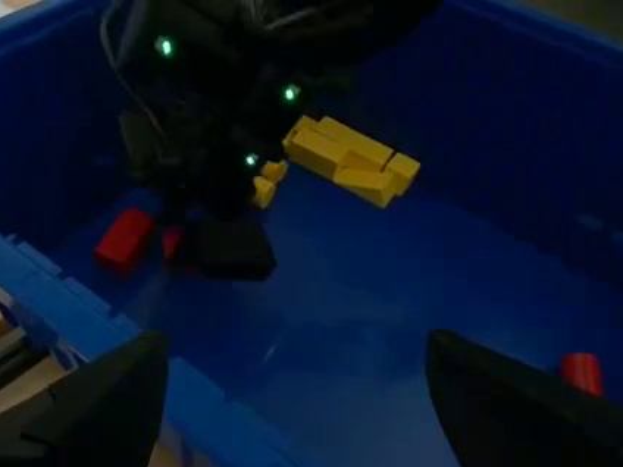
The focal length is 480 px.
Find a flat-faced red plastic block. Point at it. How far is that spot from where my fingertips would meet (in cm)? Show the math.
Where the fingertips would meet: pixel (303, 351), depth ≈ 11.0 cm
Flat-faced red plastic block: pixel (119, 250), depth ≈ 43.0 cm
Ahead = object depth - fingertip depth = 43.0 - 11.0 = 32.0 cm
Right of the fingertips ≈ -13.6 cm
Down from the fingertips ≈ -3.5 cm
Total distance = √(ahead² + right² + down²) = √(32.0² + (-13.6)² + (-3.5)²) = 34.9 cm
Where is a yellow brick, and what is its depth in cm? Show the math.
Location: (368, 184)
Edge pixels: (344, 168), (393, 195)
Span in the image = √((393 - 344)² + (195 - 168)²) = 56 px
Actual span ≈ 6.1 cm
Distance from the camera = focal length × actual span / span in the image = 480 × 6.1 / 56 = 52.3 cm
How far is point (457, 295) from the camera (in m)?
0.461
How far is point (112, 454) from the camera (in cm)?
7.5
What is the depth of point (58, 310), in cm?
19.2
